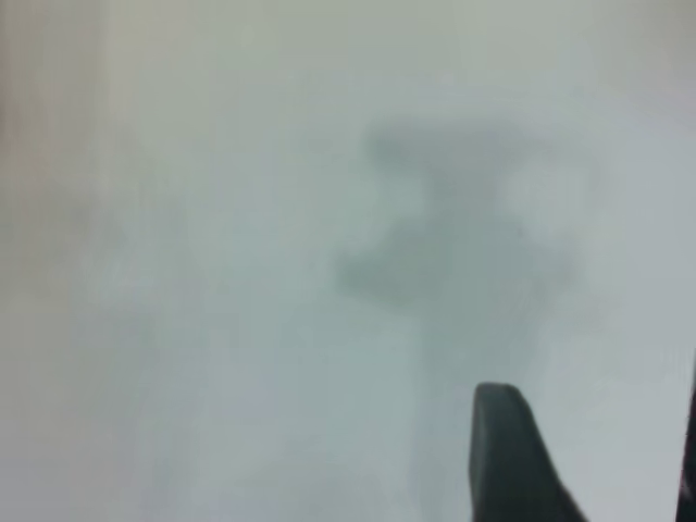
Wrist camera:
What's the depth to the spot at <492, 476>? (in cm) I'd say 9.3 cm.
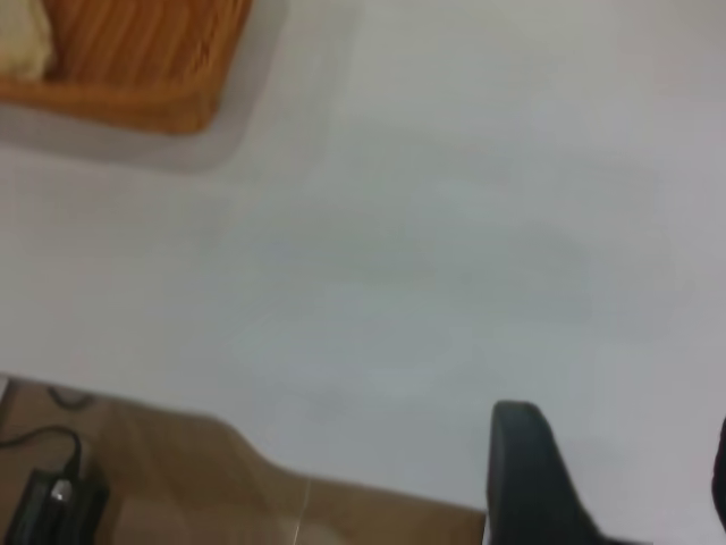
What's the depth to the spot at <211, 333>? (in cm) I'd say 47.9 cm.
